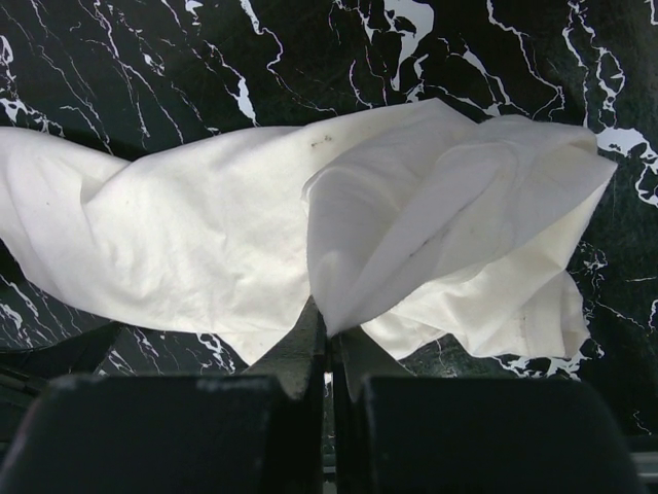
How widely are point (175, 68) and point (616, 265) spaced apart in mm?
335

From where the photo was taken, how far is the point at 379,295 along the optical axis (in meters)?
0.13

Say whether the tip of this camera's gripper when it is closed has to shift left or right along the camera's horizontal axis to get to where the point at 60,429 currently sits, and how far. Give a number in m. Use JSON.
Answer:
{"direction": "left", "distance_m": 0.020}

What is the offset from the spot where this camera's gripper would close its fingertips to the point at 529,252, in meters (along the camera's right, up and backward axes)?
(0.118, 0.019, -0.087)

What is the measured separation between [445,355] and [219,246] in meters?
0.21

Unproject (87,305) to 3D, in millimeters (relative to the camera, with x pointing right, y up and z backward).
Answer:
(-252, -55, -411)

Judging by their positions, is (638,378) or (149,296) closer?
(638,378)

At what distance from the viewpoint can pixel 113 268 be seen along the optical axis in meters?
0.39

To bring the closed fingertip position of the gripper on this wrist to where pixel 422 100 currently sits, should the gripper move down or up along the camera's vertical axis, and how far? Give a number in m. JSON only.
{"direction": "up", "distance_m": 0.110}

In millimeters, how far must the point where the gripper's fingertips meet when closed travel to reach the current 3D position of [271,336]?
235

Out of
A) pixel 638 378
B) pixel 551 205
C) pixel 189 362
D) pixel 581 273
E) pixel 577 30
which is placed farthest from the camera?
pixel 189 362

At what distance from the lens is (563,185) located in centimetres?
19.0

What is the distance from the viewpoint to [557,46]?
217 millimetres

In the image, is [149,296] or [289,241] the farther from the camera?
[149,296]

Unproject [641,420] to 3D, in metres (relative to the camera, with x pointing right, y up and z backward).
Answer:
(0.234, -0.128, -0.302)

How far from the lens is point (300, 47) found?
26.1 cm

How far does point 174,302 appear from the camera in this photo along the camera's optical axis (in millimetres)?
366

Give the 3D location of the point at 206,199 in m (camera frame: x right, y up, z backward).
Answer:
(-0.099, 0.041, -0.314)

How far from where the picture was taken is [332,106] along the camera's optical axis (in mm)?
272

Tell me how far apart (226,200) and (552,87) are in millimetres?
228

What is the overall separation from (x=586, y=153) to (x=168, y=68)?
11.14 inches

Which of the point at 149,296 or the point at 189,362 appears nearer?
the point at 149,296

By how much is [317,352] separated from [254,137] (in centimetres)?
22.8

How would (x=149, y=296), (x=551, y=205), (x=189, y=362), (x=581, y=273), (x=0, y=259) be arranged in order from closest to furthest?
(x=551, y=205) → (x=581, y=273) → (x=149, y=296) → (x=189, y=362) → (x=0, y=259)

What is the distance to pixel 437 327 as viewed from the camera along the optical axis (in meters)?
0.29

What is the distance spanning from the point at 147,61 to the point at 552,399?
1.142 feet

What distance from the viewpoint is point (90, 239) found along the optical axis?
0.39 meters
